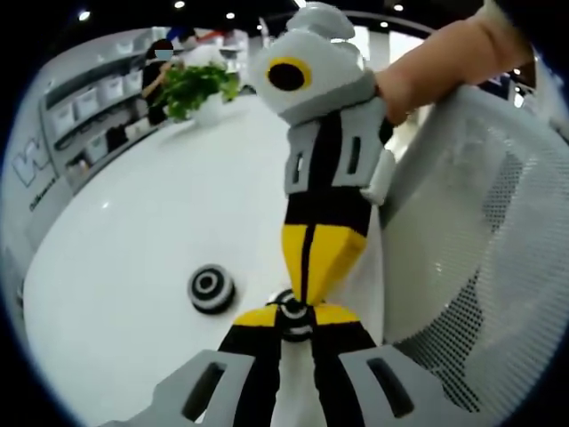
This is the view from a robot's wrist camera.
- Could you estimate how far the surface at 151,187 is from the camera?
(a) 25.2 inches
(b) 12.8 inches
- b
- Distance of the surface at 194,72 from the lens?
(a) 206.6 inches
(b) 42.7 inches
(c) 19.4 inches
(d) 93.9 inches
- c
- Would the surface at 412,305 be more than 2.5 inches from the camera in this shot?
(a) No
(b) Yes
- b
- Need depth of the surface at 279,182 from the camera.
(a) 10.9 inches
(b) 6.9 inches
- a
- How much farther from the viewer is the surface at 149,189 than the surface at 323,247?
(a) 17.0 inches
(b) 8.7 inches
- b
